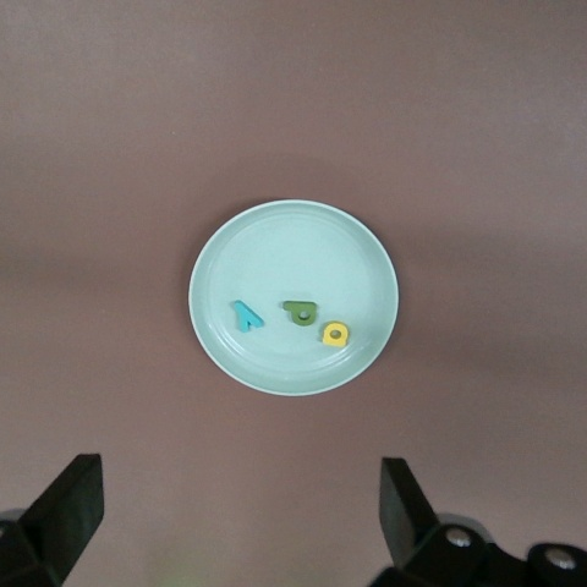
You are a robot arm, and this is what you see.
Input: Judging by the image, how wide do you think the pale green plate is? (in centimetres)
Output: 19.6 cm
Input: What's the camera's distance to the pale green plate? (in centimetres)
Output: 45.0 cm
